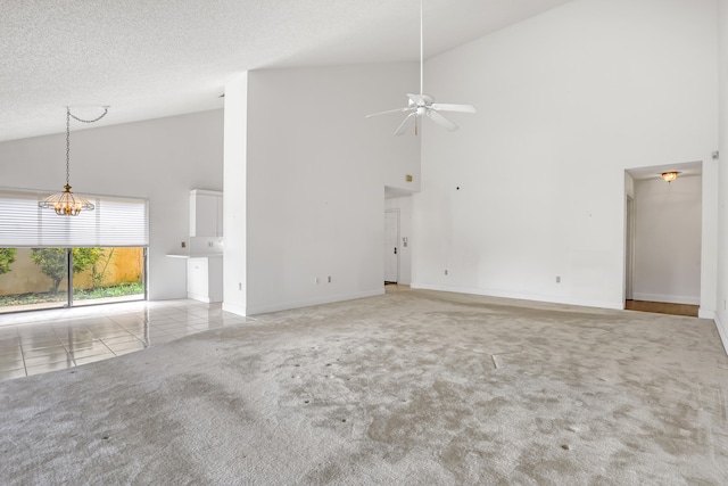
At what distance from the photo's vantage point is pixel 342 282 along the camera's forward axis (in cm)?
673

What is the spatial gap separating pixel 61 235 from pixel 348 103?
5139mm

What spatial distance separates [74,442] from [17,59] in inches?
111

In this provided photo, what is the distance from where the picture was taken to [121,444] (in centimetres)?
202

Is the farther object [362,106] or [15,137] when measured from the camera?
[362,106]

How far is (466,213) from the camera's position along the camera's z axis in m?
7.80

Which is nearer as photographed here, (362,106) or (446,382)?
(446,382)

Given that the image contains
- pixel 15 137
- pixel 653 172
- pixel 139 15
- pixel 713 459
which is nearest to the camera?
pixel 713 459

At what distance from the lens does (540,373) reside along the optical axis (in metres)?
3.13

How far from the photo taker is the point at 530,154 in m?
6.98

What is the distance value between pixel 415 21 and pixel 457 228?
3.98 m

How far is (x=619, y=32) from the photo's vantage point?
600 cm

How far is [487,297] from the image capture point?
7.24m

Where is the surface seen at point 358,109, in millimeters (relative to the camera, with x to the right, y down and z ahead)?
(-96, -2508, 7102)

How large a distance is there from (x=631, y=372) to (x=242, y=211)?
4806 millimetres

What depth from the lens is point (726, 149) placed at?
14.4 ft

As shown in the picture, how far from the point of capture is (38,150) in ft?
18.2

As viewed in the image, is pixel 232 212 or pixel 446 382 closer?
pixel 446 382

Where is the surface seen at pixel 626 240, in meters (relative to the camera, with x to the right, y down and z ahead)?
(4.44, -0.04, 6.39)

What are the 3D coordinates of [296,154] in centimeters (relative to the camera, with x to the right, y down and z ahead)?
(-107, -141, 597)

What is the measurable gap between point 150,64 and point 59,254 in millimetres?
3970

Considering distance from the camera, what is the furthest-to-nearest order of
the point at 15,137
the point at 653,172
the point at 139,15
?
the point at 653,172 > the point at 15,137 > the point at 139,15

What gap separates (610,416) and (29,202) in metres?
7.39
